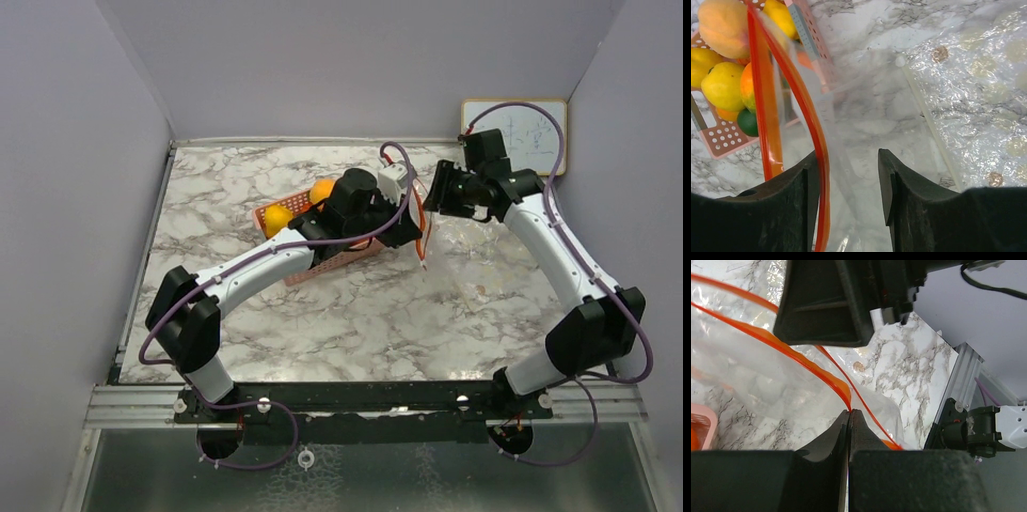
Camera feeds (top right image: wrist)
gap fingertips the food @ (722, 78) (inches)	10.6
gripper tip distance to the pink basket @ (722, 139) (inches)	15.0
